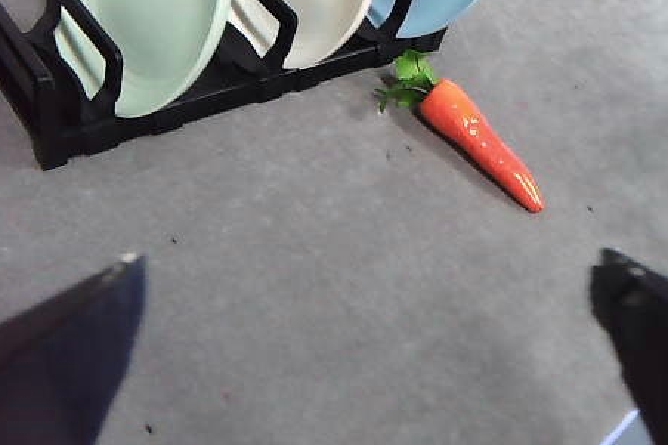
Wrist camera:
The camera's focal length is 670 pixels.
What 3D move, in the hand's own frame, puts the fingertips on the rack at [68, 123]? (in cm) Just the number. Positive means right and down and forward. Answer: [-20.8, 8.0, 32.0]
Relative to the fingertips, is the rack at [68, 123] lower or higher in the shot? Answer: higher
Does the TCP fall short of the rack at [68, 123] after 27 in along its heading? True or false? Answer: false
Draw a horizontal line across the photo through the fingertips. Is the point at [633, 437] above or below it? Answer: below
